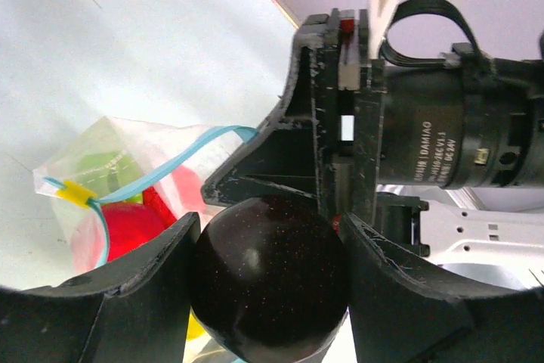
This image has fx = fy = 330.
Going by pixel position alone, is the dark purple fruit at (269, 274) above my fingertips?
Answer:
No.
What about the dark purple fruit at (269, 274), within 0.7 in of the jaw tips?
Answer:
No.
